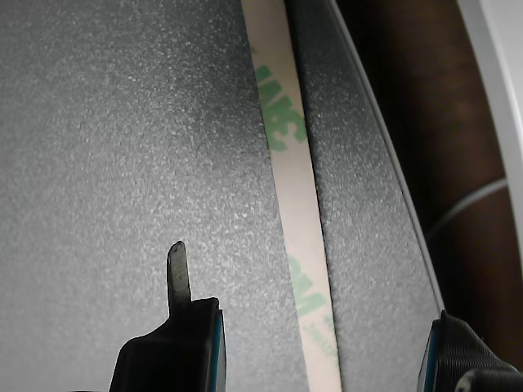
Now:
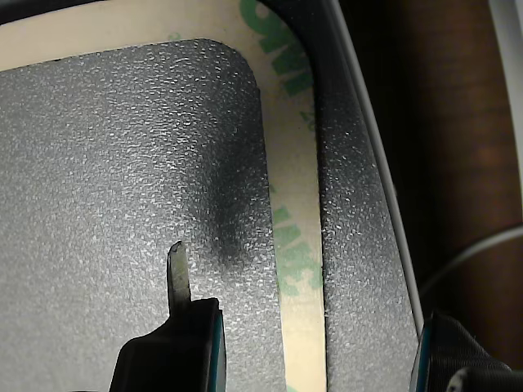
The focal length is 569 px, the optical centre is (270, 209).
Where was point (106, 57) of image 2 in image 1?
out of view
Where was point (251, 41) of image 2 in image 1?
out of view
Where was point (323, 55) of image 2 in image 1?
out of view
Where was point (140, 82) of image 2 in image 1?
out of view
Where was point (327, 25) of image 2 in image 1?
out of view
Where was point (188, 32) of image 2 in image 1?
out of view
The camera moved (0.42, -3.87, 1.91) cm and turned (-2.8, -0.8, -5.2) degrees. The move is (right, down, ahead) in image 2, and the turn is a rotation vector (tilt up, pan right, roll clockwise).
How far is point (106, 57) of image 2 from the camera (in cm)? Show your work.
Match in image 1: out of view, so can't triangulate
Depth ≈ 11.2 cm
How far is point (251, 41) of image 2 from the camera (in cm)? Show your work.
Match in image 1: out of view, so can't triangulate
Depth ≈ 10.6 cm
